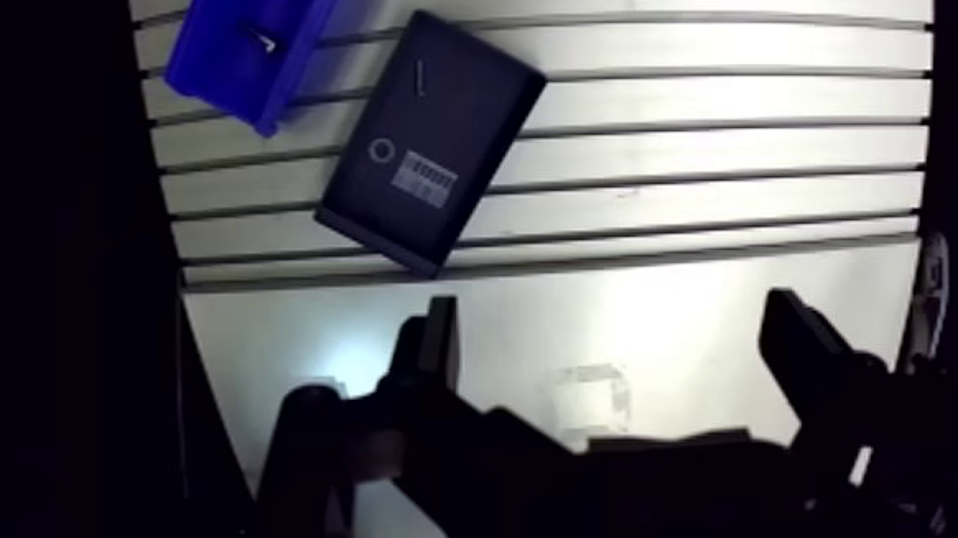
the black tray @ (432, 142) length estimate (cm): 21.0
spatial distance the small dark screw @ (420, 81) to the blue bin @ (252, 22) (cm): 16.7
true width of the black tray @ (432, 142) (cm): 12.8
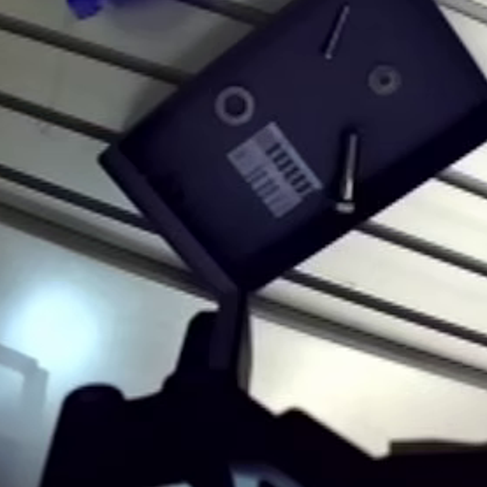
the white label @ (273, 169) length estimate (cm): 5.1
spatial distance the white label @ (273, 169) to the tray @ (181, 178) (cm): 5.8
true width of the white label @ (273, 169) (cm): 3.6
